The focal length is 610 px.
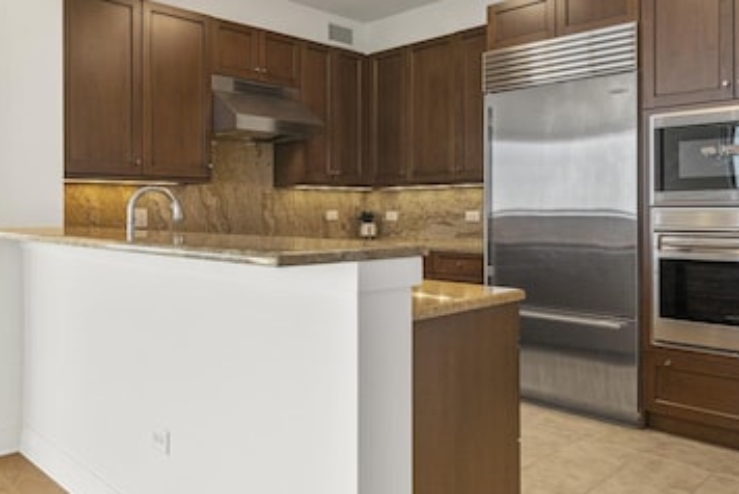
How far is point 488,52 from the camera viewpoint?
3984 mm

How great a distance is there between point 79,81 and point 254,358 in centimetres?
256

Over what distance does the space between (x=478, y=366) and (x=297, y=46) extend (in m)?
3.46

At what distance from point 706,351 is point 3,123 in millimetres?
3650

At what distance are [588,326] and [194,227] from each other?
2664 millimetres

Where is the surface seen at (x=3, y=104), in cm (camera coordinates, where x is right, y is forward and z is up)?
(-174, 278, 67)

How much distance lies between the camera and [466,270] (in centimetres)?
440

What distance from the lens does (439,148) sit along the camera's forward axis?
15.2 ft

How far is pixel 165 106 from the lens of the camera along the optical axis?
3.81 meters

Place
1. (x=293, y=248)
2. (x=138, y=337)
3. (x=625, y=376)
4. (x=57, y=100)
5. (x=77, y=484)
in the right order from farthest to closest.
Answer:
1. (x=625, y=376)
2. (x=57, y=100)
3. (x=77, y=484)
4. (x=138, y=337)
5. (x=293, y=248)

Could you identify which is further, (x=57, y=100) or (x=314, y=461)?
(x=57, y=100)

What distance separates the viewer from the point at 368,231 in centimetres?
541

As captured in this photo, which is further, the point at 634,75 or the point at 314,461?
the point at 634,75

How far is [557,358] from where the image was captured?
3.76 metres

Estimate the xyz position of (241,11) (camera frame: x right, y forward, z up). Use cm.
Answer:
(-98, 452, 179)

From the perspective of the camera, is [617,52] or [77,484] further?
[617,52]

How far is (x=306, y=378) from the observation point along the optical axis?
1.51 m

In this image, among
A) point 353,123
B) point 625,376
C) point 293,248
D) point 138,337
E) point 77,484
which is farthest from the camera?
point 353,123

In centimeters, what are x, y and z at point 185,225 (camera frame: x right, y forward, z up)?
(-132, 432, 16)

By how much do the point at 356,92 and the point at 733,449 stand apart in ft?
11.4

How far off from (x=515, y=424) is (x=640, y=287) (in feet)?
5.86

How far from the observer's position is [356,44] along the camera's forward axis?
538cm

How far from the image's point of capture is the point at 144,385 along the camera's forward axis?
2088mm
